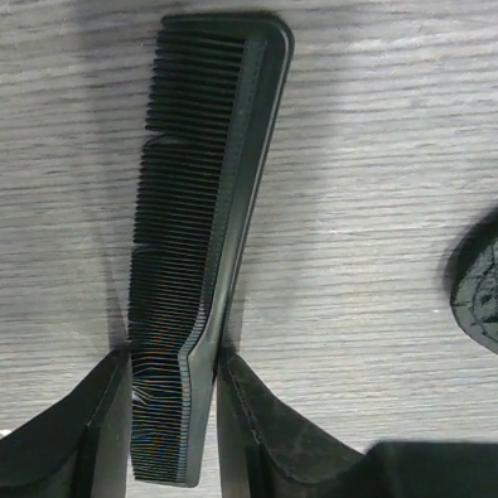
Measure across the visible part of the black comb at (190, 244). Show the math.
Real size ≈ 2.3 cm
Opposite edges: (134, 237), (241, 252)
Apparent size = √((241 - 134)² + (252 - 237)²) = 108 px
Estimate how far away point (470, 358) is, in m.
0.15
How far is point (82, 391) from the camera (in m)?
0.11
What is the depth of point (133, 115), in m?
0.09
